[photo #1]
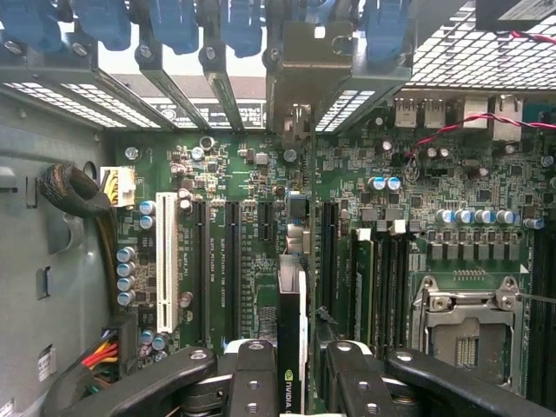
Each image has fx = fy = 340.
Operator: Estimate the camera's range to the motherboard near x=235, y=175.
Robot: About 8.6 in
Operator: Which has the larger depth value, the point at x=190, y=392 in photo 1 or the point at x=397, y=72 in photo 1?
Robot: The point at x=397, y=72 in photo 1
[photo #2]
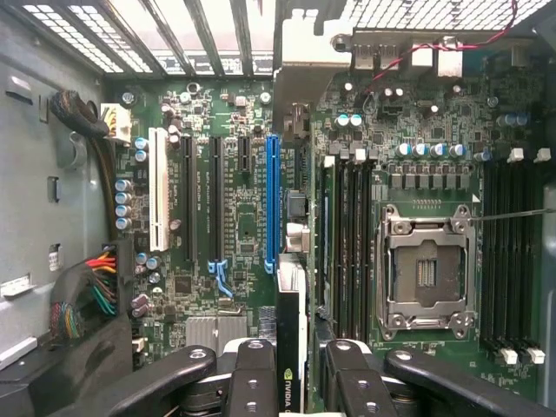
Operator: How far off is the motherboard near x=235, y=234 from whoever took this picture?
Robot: About 10.0 in
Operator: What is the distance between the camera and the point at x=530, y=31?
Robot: About 8.5 in
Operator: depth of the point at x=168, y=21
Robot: About 6.7 in
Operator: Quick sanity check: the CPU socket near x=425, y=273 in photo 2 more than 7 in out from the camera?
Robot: Yep
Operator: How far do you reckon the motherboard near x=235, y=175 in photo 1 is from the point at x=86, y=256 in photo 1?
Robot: About 3.9 in
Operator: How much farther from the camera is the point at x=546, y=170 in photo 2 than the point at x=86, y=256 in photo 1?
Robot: 2.2 in
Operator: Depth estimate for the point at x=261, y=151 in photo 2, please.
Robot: About 9.9 in
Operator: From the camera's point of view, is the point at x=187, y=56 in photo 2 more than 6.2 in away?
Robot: Yep
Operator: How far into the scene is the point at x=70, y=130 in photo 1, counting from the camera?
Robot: About 7.0 in
